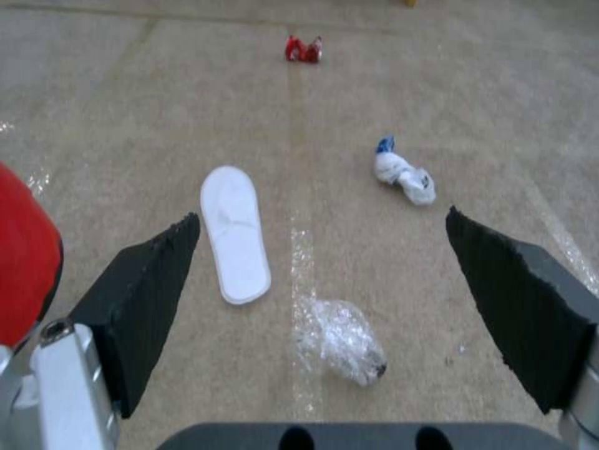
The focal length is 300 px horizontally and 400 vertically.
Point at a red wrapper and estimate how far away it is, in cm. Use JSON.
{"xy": [303, 49], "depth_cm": 99.8}
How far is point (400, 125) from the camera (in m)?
0.840
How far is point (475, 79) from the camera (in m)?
1.040
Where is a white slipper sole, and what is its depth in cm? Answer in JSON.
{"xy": [236, 232], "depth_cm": 57.4}
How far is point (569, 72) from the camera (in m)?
1.121
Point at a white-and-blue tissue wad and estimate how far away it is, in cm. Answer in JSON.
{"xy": [402, 175], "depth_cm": 64.4}
